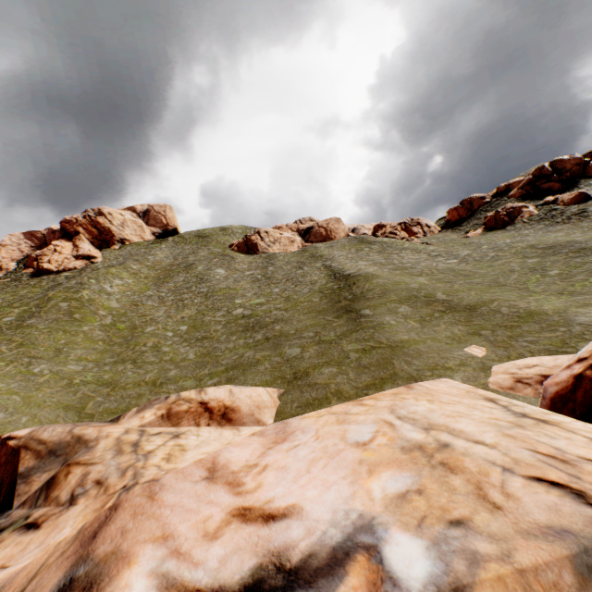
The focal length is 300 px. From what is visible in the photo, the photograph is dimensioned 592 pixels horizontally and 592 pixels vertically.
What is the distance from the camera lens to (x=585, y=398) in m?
6.53

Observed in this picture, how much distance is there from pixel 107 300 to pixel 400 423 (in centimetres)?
3930

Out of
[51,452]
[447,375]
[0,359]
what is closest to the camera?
[51,452]

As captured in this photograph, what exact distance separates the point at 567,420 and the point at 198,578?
514 cm

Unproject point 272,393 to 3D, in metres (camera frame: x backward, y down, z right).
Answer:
(-15.35, 5.06, -1.22)

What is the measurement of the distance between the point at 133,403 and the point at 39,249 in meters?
73.8

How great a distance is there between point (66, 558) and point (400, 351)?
1542cm

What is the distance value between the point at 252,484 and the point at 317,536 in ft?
3.69

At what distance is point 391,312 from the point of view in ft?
71.1

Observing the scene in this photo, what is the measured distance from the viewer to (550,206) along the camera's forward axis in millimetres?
40469

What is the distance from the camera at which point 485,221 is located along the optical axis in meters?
47.7

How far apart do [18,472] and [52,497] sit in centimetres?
275

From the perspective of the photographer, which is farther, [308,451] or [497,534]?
[308,451]

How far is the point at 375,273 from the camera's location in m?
30.2

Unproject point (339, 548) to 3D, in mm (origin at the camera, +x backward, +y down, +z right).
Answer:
(-2217, 1895, 322)

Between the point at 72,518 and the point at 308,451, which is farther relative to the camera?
the point at 72,518

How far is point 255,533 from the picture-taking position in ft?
8.27

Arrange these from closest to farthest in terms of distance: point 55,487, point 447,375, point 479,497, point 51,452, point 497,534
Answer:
1. point 497,534
2. point 479,497
3. point 55,487
4. point 51,452
5. point 447,375

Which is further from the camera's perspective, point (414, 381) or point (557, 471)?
point (414, 381)

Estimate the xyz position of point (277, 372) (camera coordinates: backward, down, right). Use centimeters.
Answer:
(-1808, 466, -116)

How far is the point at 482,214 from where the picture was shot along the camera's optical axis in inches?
2080

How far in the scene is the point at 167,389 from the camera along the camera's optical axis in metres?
19.2

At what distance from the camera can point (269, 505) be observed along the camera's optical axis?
9.36ft
